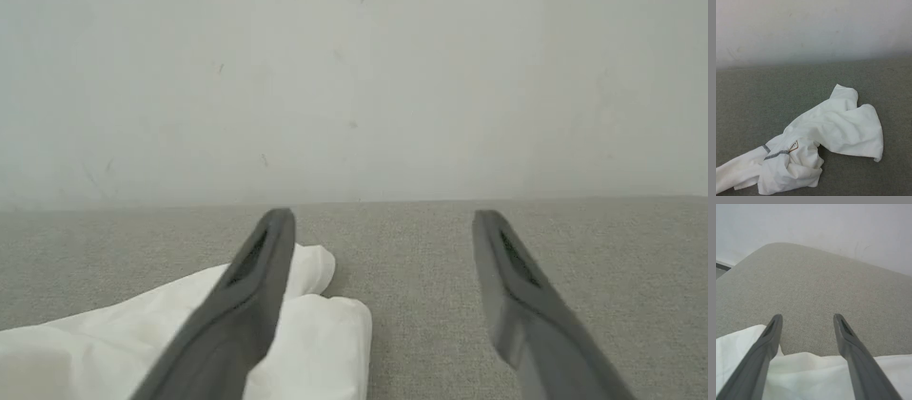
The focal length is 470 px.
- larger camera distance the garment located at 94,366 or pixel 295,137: pixel 295,137
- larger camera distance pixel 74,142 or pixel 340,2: pixel 74,142
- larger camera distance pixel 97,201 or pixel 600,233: pixel 97,201
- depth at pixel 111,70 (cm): 60
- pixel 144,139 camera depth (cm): 65
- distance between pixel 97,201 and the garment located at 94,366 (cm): 52
